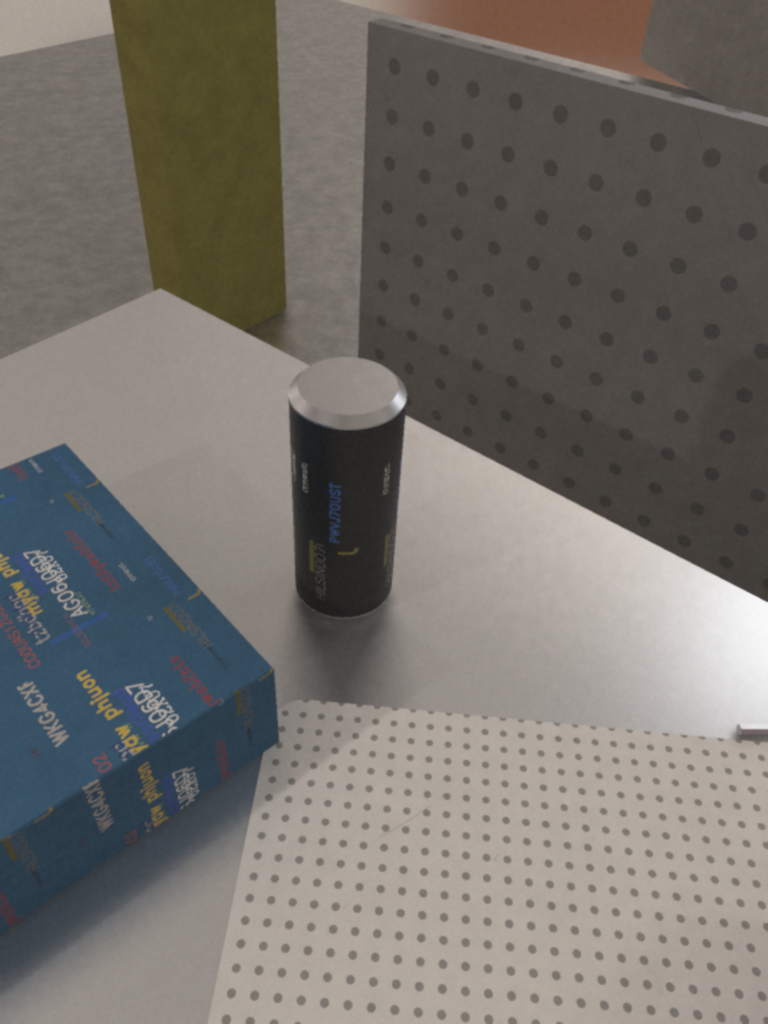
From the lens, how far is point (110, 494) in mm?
424

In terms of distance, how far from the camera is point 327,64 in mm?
4345

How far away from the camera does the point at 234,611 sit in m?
0.446

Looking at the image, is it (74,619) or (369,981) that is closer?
(369,981)

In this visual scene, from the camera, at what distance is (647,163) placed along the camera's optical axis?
0.662 meters

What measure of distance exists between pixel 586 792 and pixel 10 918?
24.4 cm

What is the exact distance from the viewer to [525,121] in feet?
2.326

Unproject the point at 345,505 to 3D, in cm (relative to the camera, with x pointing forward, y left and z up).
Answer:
(38.5, 1.8, 0.3)

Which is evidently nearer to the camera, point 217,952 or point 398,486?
point 217,952

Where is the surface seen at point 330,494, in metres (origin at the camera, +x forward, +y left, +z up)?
(0.381, 0.024, 0.008)

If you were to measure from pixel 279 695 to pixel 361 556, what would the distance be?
0.259 ft

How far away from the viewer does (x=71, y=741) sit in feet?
1.052

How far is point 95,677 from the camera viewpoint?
343mm

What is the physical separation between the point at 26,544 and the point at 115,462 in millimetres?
143

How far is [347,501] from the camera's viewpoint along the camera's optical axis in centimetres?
38.3

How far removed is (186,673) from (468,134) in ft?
1.950

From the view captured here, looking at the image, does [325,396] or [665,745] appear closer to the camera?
[325,396]
